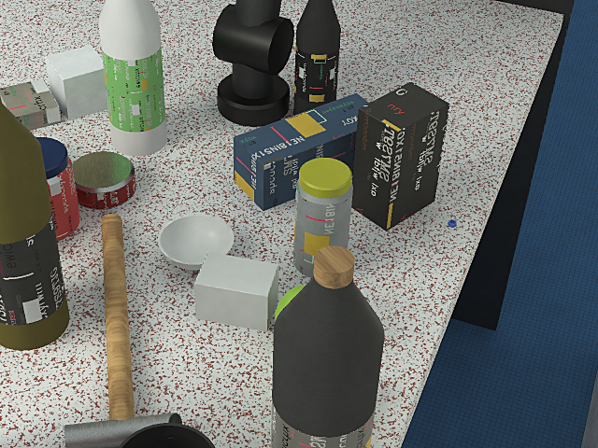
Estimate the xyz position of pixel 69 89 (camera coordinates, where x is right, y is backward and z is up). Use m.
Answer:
(-0.316, -1.364, 0.186)

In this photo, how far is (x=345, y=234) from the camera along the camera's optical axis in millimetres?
1132

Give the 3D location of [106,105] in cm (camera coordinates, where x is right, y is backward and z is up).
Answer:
(-27.5, -141.2, 17.0)

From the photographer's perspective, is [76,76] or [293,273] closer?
[293,273]

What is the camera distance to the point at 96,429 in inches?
37.80

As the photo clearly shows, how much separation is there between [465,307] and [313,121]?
3.248ft

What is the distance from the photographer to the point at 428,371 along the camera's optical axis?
108.7 centimetres

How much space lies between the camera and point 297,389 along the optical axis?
0.777 metres

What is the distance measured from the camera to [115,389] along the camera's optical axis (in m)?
1.001

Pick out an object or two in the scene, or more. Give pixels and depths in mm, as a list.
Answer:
- can (104, 180): 1239 mm
- box (78, 81): 1364 mm

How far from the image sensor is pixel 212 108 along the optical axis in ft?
4.686

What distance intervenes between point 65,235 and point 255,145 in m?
0.258

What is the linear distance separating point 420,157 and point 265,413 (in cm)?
37.8

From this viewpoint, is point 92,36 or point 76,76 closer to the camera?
point 76,76

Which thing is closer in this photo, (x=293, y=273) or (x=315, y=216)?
(x=315, y=216)

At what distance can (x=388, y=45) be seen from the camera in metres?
1.578

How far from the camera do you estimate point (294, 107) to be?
1.410 metres

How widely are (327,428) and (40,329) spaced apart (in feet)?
1.306
